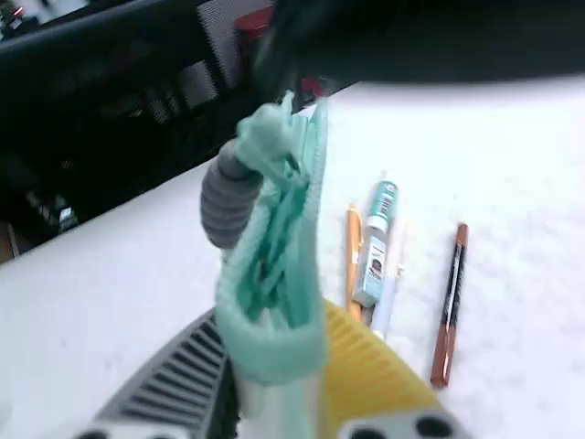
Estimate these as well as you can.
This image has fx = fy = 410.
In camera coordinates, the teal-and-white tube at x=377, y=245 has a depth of 36.8 centimeters.
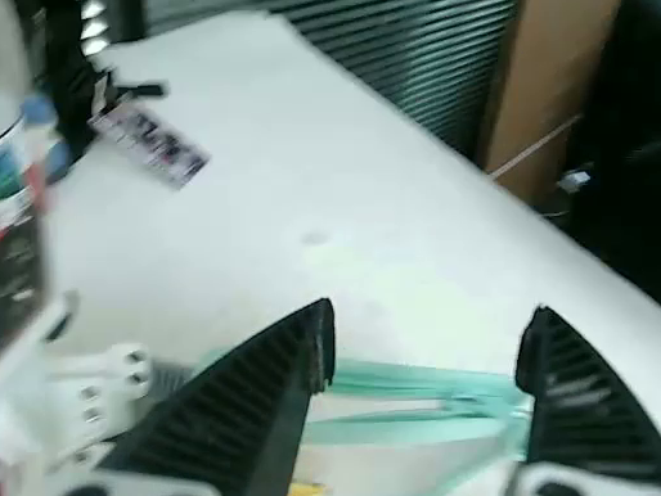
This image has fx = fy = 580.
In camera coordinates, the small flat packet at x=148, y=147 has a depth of 56.8 centimeters.
